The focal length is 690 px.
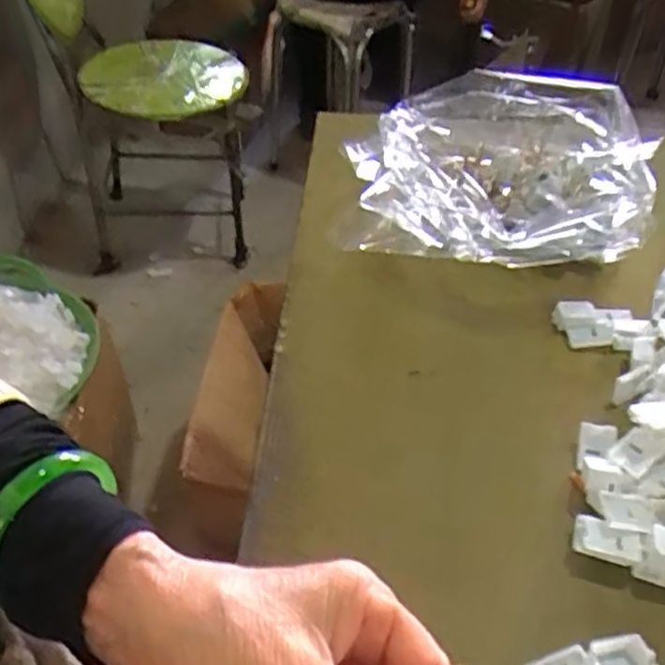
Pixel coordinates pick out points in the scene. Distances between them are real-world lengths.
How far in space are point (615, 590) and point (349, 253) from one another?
0.970ft

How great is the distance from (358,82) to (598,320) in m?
1.551

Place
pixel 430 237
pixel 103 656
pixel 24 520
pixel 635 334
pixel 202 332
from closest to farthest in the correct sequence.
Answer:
pixel 103 656
pixel 24 520
pixel 635 334
pixel 430 237
pixel 202 332

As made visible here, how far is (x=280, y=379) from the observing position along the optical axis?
431 millimetres

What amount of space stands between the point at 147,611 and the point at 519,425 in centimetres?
23.7

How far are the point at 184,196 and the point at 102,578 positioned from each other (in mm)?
1596

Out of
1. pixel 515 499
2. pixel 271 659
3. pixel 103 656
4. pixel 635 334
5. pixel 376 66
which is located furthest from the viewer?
pixel 376 66

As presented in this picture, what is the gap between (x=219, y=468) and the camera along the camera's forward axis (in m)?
0.956

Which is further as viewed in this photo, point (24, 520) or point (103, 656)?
point (24, 520)

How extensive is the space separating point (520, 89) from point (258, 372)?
67.9 cm

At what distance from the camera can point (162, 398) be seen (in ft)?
4.978

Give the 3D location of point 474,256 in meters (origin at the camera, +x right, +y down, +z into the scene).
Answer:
(0.102, -0.055, 0.499)

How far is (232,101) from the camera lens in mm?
1521

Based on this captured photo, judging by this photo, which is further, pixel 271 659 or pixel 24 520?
pixel 24 520

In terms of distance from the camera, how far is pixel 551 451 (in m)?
0.397

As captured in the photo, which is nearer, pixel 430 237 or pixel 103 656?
pixel 103 656

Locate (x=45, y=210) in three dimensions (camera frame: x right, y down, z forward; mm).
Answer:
(-751, -320, 1814)

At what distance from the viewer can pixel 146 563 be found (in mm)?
267

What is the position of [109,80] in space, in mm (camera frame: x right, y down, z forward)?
(-464, -525, 1442)

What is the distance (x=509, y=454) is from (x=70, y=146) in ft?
5.403

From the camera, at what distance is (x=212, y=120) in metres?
1.574

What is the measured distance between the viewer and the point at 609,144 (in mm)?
539

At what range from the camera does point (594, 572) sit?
340mm
